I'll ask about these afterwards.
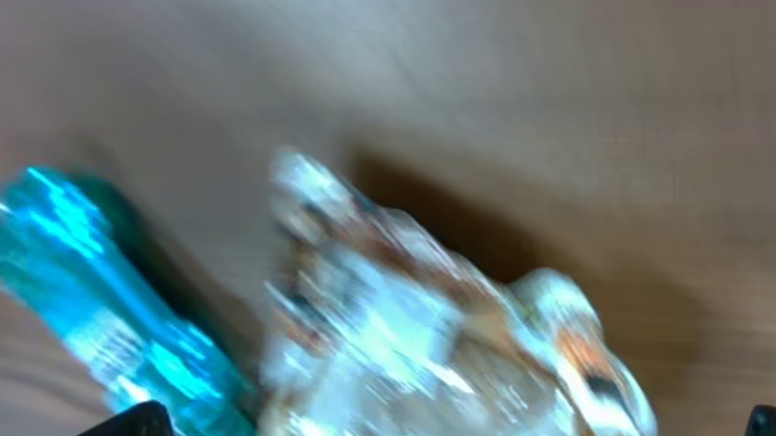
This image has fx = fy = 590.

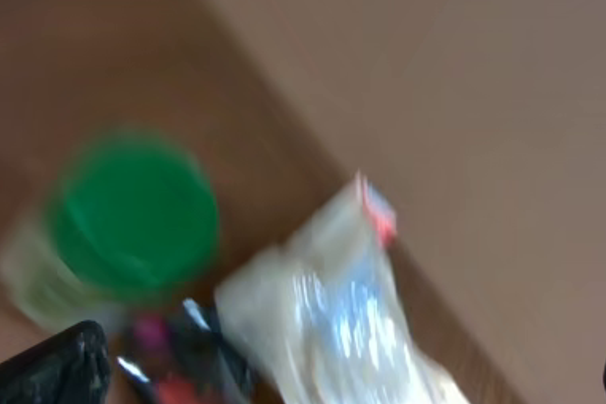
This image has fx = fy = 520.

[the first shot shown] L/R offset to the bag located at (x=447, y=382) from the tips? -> left: 4 mm
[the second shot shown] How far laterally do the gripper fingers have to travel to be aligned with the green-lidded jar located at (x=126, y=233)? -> left: 96 mm
